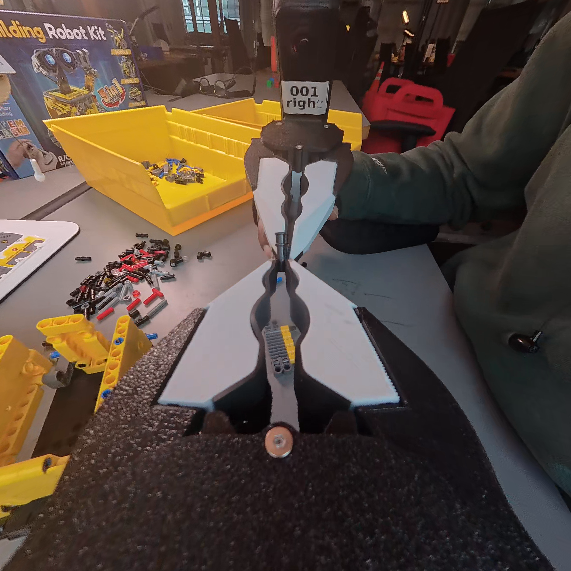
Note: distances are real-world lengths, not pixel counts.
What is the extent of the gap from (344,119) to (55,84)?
562 millimetres

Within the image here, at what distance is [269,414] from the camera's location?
0.187 metres

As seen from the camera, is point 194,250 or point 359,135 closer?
point 194,250

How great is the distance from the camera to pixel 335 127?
0.729 feet

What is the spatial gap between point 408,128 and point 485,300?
861 mm

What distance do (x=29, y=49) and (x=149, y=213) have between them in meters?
0.384

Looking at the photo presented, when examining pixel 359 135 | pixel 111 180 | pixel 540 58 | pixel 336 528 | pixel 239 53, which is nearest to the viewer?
pixel 336 528

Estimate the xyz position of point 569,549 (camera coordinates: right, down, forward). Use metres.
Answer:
(0.165, 0.154, 0.141)

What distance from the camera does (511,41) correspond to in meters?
0.798

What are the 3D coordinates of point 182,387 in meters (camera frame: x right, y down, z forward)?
(-0.028, 0.028, 0.067)

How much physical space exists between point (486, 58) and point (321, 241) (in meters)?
1.120

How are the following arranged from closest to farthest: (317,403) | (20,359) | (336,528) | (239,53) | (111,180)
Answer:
(336,528) → (317,403) → (20,359) → (111,180) → (239,53)

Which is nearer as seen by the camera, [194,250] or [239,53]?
[194,250]

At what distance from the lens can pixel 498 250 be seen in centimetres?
27.6

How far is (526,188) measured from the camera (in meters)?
0.242

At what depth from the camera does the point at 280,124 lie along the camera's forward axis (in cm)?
22.6

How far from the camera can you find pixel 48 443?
0.489 feet

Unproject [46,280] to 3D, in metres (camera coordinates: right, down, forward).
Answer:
(-0.275, -0.004, 0.281)

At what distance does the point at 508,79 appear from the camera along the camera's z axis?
2471 millimetres

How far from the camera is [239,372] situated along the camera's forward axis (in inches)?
2.79

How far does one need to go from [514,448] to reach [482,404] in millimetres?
31

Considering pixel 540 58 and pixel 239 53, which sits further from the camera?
pixel 239 53

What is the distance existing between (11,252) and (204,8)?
424.4 centimetres
